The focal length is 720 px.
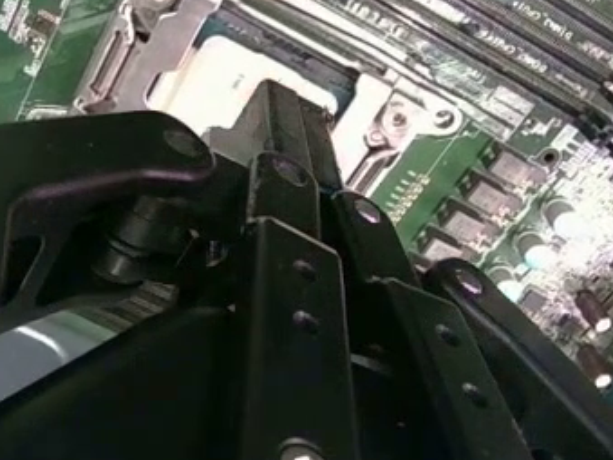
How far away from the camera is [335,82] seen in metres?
0.184

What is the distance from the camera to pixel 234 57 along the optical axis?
0.583 feet

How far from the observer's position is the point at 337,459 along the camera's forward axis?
0.071 metres

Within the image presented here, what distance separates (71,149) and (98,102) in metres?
0.096

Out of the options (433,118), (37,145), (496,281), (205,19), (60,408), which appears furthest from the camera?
(496,281)

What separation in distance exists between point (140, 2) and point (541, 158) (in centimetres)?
11.7

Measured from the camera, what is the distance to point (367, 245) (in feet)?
0.400

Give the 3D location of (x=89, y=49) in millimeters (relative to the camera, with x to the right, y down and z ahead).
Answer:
(-58, -48, 183)

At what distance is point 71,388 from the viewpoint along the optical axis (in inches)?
2.81

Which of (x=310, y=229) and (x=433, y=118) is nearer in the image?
(x=310, y=229)

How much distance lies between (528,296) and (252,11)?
0.122 metres

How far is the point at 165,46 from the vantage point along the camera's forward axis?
0.176 metres

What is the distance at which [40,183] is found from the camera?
3.45 inches

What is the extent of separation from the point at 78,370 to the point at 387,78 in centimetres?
13.3

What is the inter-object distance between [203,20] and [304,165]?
0.060 meters

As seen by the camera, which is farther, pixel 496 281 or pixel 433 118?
pixel 496 281

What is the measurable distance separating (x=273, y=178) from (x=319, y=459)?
0.199 ft

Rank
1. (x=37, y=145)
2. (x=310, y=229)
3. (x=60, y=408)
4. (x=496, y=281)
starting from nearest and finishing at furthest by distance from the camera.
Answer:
(x=60, y=408) → (x=37, y=145) → (x=310, y=229) → (x=496, y=281)

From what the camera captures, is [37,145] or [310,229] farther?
[310,229]

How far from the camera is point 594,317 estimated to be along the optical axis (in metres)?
0.222

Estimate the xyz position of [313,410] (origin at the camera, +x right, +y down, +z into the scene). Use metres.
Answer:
(0.001, 0.018, 0.075)

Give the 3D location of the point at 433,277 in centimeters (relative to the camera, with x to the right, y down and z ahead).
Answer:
(2.1, 0.8, 12.7)

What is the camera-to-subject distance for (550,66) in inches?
7.43
